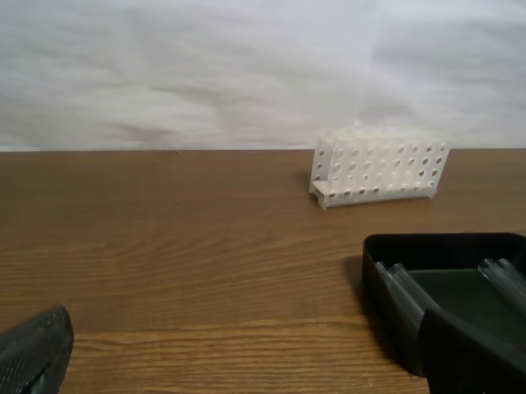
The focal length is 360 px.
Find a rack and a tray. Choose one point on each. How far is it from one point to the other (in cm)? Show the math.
Rack: at (378, 167), depth ≈ 46.0 cm
Tray: at (387, 287), depth ≈ 29.7 cm
Difference in the image plane ≈ 12.7 cm
Depth difference = 46.0 - 29.7 = 16.3 cm
Straight-line distance = √(difference in the image plane² + depth difference²) = √(12.7² + 16.3²) = 20.7 cm
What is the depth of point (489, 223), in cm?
45.8
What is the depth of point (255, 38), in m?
0.549
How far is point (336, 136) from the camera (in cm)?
45.5
